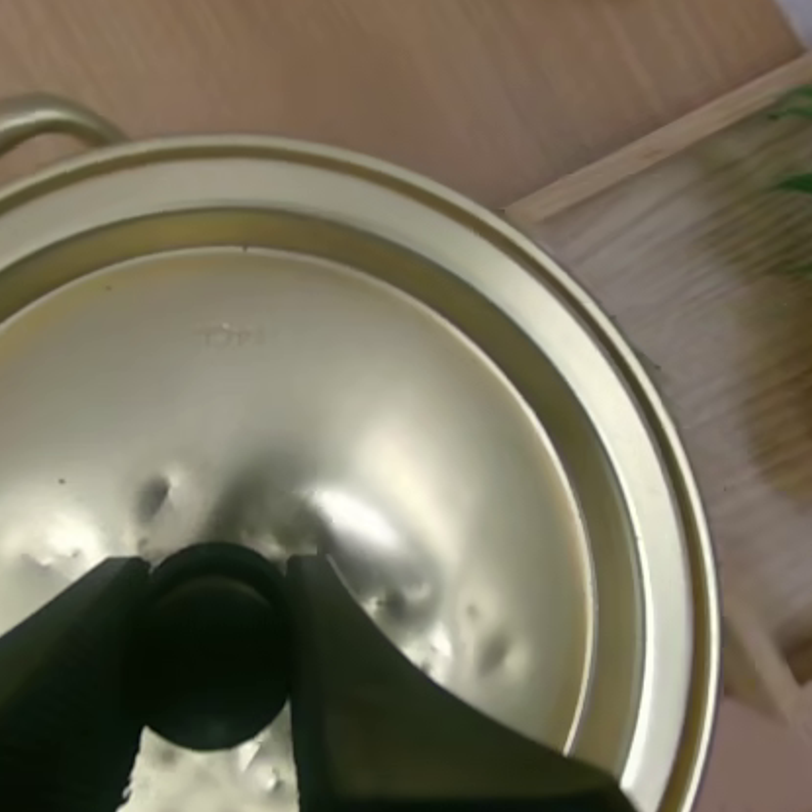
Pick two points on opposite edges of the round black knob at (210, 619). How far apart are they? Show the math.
True size: about 3.0 cm
Opposite edges: (210, 544), (210, 750)
Apparent size = 750 - 544 = 206 px
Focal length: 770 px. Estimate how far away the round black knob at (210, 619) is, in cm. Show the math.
Distance from the camera = focal length * true size / apparent size = 770 * 3.0 / 206 = 11.2 cm
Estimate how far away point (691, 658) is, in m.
0.142
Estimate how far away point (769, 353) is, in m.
0.227
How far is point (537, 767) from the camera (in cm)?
5.9
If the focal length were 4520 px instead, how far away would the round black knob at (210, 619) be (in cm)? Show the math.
Distance from the camera = focal length * true size / apparent size = 4520 * 3.0 / 206 = 65.8 cm
